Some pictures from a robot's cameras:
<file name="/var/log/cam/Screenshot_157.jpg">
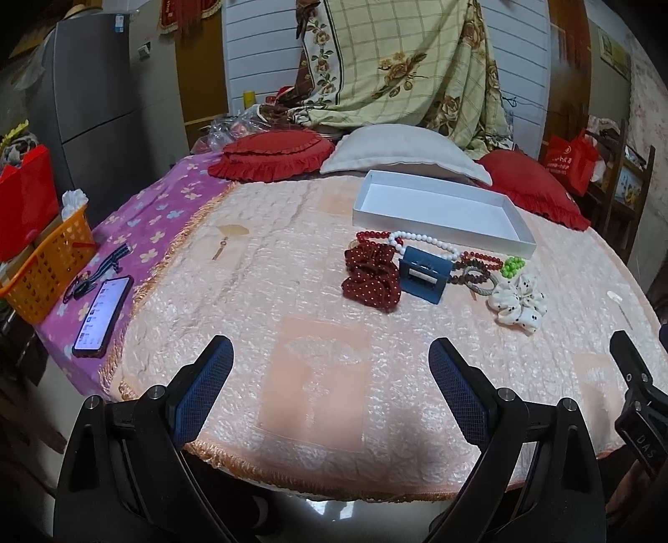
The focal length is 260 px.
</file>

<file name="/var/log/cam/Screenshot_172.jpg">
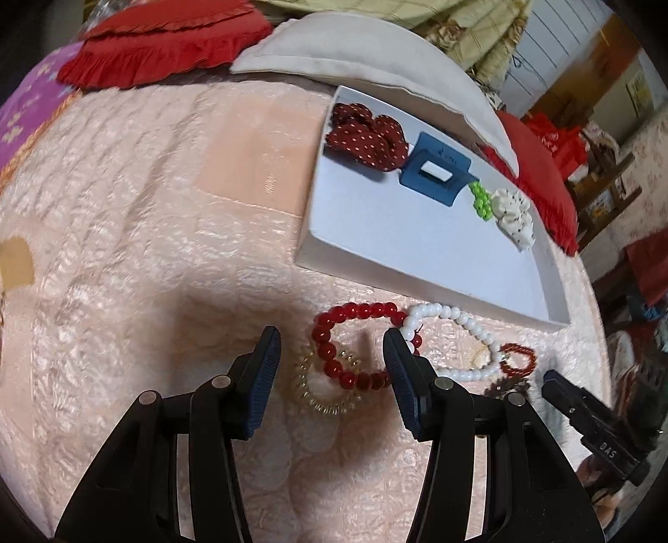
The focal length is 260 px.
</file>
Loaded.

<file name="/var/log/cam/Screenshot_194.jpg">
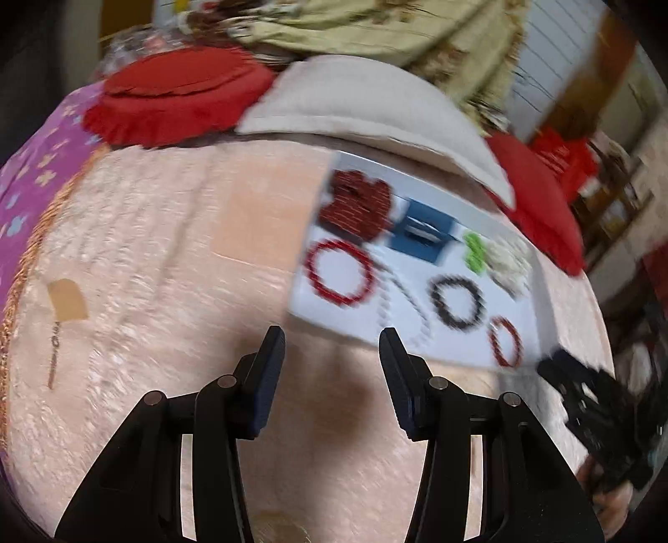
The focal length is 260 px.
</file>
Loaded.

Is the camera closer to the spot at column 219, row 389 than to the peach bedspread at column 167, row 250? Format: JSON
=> {"answer": true}
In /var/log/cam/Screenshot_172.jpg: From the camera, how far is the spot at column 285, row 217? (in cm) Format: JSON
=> {"answer_cm": 16.3}
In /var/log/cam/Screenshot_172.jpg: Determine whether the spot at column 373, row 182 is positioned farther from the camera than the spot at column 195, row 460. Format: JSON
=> {"answer": true}
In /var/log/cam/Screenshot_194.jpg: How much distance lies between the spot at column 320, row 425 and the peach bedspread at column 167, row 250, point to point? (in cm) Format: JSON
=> {"answer_cm": 19.0}
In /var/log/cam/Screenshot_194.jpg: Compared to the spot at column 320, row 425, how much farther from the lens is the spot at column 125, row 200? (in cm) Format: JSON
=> {"answer_cm": 4.4}
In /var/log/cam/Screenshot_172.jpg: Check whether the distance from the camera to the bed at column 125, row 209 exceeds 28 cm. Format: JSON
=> {"answer": false}
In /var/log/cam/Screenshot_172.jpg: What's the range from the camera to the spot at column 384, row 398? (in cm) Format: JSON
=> {"answer_cm": 13.5}
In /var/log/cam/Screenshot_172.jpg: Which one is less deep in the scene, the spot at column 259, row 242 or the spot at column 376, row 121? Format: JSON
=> {"answer": "spot at column 259, row 242"}
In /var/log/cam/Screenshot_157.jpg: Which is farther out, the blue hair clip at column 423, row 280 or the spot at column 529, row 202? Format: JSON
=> {"answer": "spot at column 529, row 202"}
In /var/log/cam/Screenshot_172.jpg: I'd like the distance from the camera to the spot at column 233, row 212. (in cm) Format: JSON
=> {"answer_cm": 15.1}
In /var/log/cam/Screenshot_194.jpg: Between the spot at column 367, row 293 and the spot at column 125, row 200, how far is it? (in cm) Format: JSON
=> {"answer_cm": 27.3}
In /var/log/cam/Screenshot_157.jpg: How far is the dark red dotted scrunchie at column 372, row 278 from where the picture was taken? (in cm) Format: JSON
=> {"answer_cm": 29.4}
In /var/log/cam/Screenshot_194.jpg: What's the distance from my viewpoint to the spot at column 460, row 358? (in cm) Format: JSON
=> {"answer_cm": 21.4}
